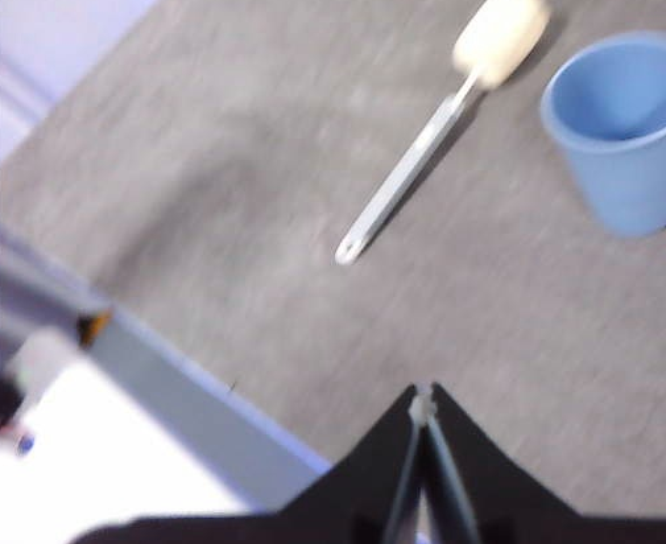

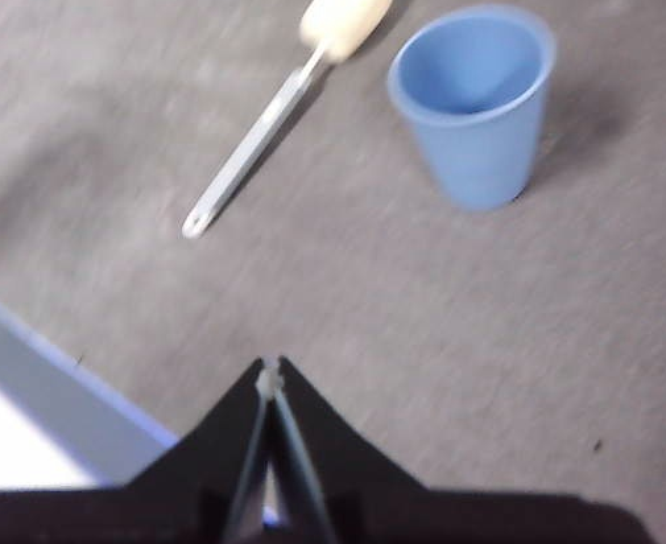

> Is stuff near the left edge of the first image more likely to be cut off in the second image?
yes
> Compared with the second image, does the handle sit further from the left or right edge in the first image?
left
